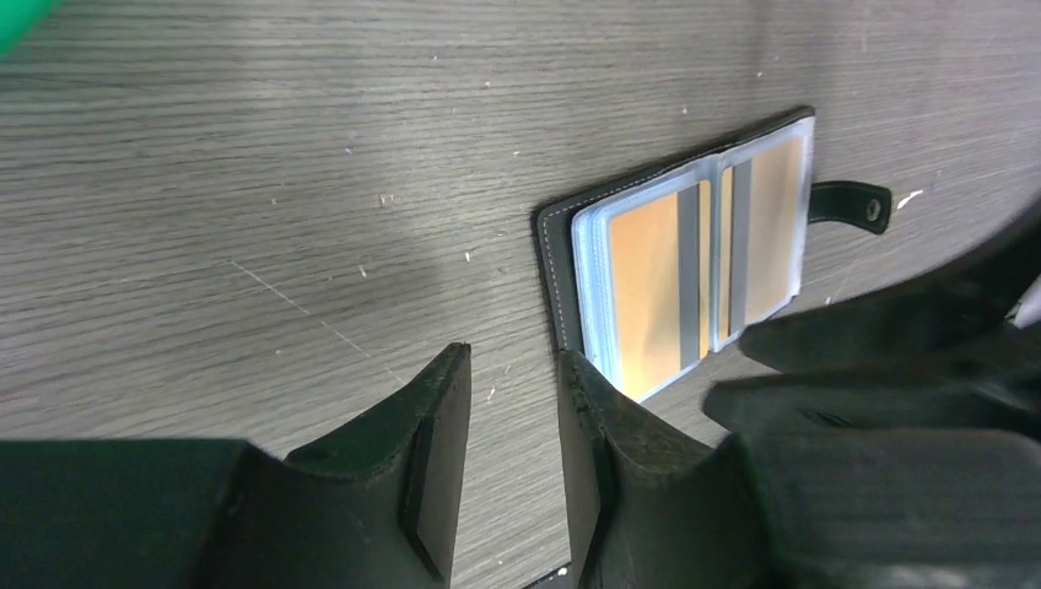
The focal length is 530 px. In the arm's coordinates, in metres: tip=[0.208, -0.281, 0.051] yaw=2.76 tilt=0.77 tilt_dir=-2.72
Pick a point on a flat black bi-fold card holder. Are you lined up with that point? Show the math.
Flat black bi-fold card holder: pixel (557, 276)
Spot straight below the gripper: (450, 318)
Gap right in the picture ≈ 0.040 m
Gap up in the picture ≈ 0.010 m
Picture right, in the arm's axes = (cos(yaw), sin(yaw)) = (cos(2.76), sin(2.76)) = (-0.928, 0.372)
Picture up, in the arm's axes = (-sin(yaw), cos(yaw)) = (-0.372, -0.928)
Move = gap right × picture right + gap up × picture up = 0.040 × (-0.928, 0.372) + 0.010 × (-0.372, -0.928) = (-0.041, 0.006) m
New position = tip + move = (0.208, -0.281) + (-0.041, 0.006) = (0.167, -0.275) m
Distance to move = √((-0.041)² + 0.006²) = 0.041 m
Lined up (within 0.02 m)? 0.041 ≥ 0.02, so no
